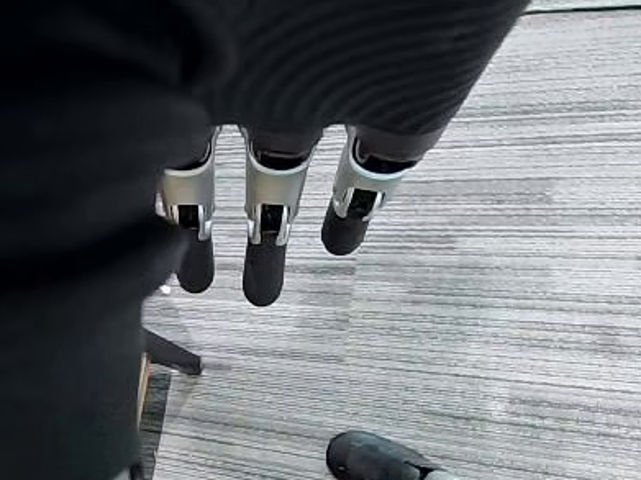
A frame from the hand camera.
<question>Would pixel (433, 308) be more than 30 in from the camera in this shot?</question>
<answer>no</answer>
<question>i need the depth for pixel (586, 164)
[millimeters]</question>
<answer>about 625 mm</answer>
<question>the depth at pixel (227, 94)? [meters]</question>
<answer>about 0.068 m</answer>
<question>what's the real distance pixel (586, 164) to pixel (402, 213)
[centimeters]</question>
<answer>about 19.8 cm</answer>
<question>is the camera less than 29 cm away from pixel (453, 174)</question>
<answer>no</answer>
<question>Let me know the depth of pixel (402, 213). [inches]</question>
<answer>about 25.1 in</answer>
